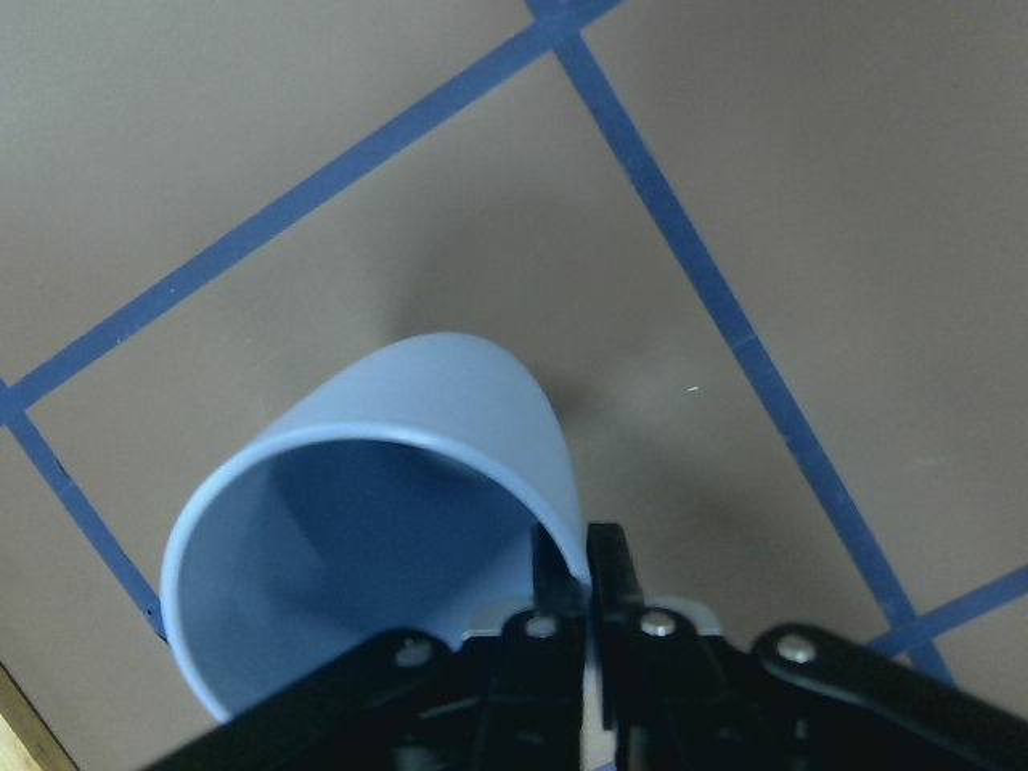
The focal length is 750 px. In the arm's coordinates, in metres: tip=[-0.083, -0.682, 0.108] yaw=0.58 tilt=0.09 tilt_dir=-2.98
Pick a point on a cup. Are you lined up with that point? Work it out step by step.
Cup: at (379, 509)
Where the gripper would land: (591, 444)
Offset right in the picture: about -0.060 m
Offset up in the picture: about -0.007 m
Picture right, in the arm's axes = (cos(yaw), sin(yaw)) = (cos(0.58), sin(0.58)) = (0.836, 0.548)
Picture up, in the arm's axes = (-sin(yaw), cos(yaw)) = (-0.548, 0.836)
Move = offset right * picture right + offset up * picture up = -0.060 * (0.836, 0.548) + (-0.007) * (-0.548, 0.836) = (-0.046, -0.039) m
Target = tip + move = (-0.083, -0.682) + (-0.046, -0.039) = (-0.129, -0.721) m
Distance to move = sqrt((-0.046)^2 + (-0.039)^2) = 0.060 m
Lined up (within 0.02 m)? 0.060 >= 0.02, so no
